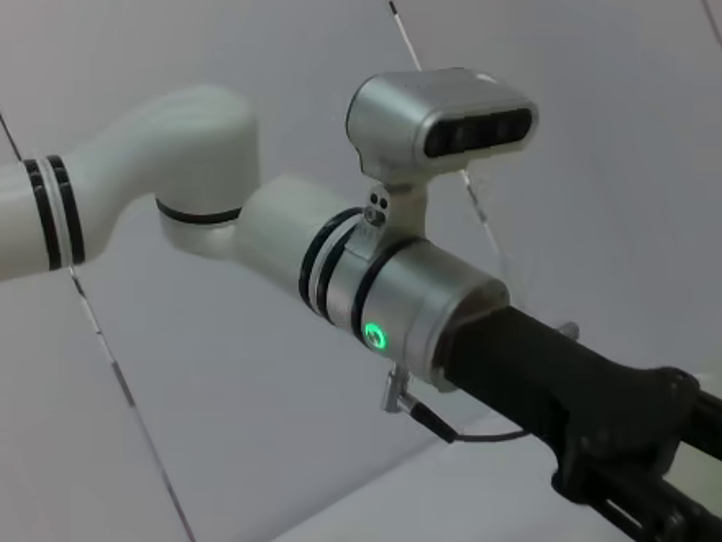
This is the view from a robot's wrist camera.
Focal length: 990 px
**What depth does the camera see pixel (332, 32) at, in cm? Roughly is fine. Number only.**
100

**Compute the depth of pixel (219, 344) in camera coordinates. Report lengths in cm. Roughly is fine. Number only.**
96

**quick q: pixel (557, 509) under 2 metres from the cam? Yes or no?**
yes

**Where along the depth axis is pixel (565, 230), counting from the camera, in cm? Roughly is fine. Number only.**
93

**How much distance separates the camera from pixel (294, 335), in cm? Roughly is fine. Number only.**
98

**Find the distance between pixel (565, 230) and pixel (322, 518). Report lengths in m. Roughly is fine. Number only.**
0.35

